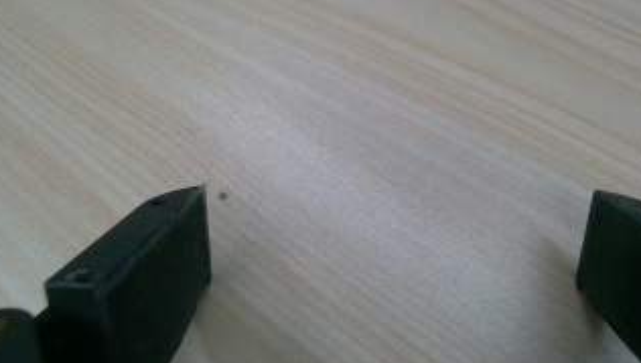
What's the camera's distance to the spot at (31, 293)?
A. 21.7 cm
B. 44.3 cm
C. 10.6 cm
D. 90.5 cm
C. 10.6 cm
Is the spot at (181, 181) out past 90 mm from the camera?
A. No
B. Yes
B. Yes
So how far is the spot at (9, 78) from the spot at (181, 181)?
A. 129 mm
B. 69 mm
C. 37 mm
B. 69 mm
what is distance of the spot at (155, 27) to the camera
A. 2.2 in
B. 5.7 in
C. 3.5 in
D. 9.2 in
B. 5.7 in
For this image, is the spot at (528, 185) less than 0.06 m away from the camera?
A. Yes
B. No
B. No
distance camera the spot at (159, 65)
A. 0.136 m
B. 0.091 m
A. 0.136 m
